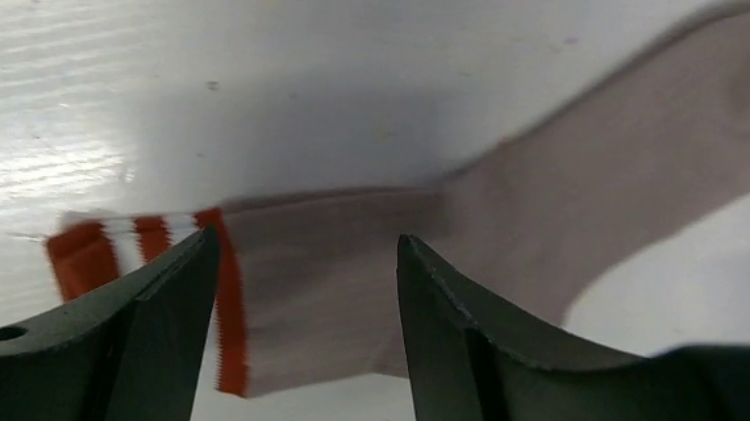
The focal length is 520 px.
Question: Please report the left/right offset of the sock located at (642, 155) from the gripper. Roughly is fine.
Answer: Right 13 centimeters

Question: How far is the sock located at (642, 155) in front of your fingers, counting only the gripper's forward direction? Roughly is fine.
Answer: Approximately 6 centimeters

